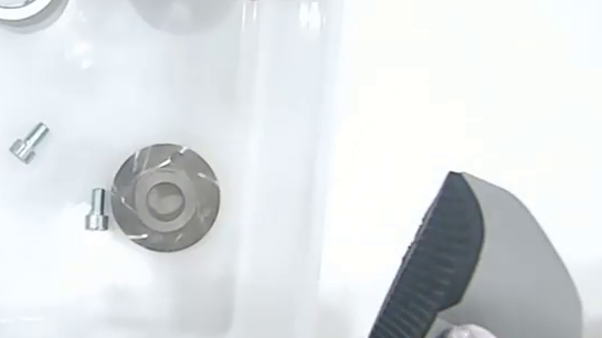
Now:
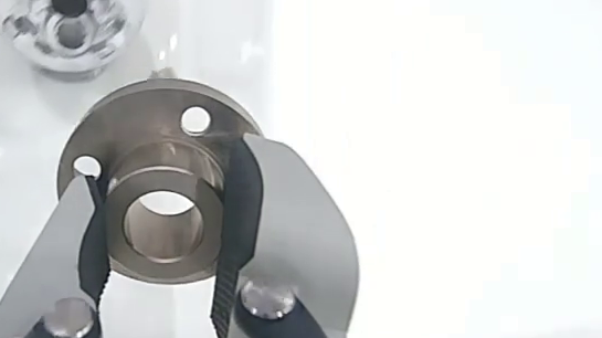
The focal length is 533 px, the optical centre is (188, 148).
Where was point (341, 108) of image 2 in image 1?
[427, 21]
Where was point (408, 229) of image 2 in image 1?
[491, 145]
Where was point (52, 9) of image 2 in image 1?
out of view
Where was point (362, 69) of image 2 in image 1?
out of view
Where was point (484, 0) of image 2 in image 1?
out of view
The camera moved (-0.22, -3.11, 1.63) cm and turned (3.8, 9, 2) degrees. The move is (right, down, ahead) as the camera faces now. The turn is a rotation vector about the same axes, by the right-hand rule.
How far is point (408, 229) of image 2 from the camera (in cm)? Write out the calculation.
Same point in image 1: (491, 145)
Lens distortion: small
With the camera's turn undone = (491, 145) rotated by (-3.8, -9, -2) degrees = (389, 171)
Parallax in y = 171 - 229 = -58 px
Pixels from centre = 171 - 148 = 23 px
Depth = (focal length × move down - pixels from centre × move ahead) / parallax = (533 × (-3.11) - 23 × 1.63) / (-58) = (-1657.63 - 37.49) / (-58) = -1695.12 / (-58) = 29.2 cm
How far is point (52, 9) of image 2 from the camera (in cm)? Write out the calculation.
Same point in image 1: out of view, so can't triangulate
Depth by eye ≈ 19.8 cm
